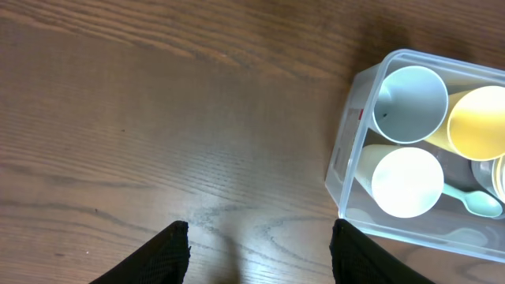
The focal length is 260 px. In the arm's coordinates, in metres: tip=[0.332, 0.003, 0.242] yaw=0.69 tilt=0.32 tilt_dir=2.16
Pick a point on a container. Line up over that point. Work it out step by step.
Container: pixel (477, 243)
Where the gripper would land: (247, 141)
Gap right in the image ≈ 0.276 m
Gap up in the image ≈ -0.112 m
Image right, in the arm's axes = (cos(yaw), sin(yaw)) = (cos(0.69), sin(0.69)) = (0.771, 0.637)
Image up, in the arm's axes = (-sin(yaw), cos(yaw)) = (-0.637, 0.771)
Move = gap right × image right + gap up × image up = 0.276 × (0.771, 0.637) + (-0.112) × (-0.637, 0.771) = (0.284, 0.089) m
New position = tip + move = (0.332, 0.003) + (0.284, 0.089) = (0.616, 0.092) m
Length of the move = √(0.284² + 0.089²) = 0.298 m
Lined up before moving (within 0.02 m)? 0.298 ≥ 0.02, so no
